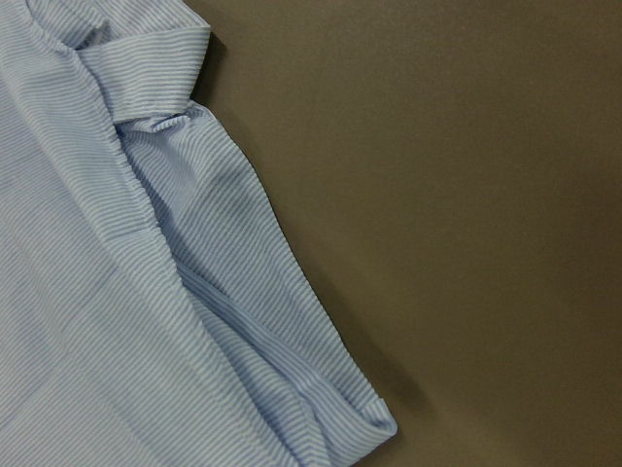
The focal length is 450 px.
Which lies at the greater depth: point column 412, row 177 or point column 592, row 225? point column 412, row 177
Which lies at the greater depth: point column 120, row 164 or point column 588, row 414? point column 120, row 164
Distance, point column 120, row 164 to point column 588, row 414 in centimetres? 24.7cm
